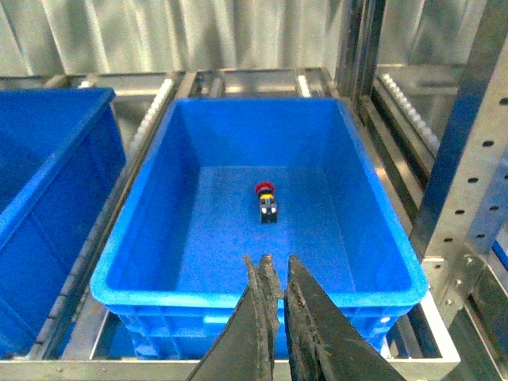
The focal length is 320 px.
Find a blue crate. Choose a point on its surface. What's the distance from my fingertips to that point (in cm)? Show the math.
Where the fingertips would meet: pixel (279, 265), depth ≈ 10.0 cm
Blue crate: pixel (170, 273), depth ≈ 51.1 cm
Forward = object depth − fingertip depth = 51.1 − 10.0 = 41.1 cm
Right of the fingertips ≈ -14.4 cm
Down from the fingertips ≈ 10.6 cm
Distance = √(forward² + right² + down²) = √(41.1² + (-14.4)² + 10.6²) = 44.8 cm
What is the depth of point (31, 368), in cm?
40.0
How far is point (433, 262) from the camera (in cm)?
47.2
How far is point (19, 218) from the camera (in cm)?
38.4
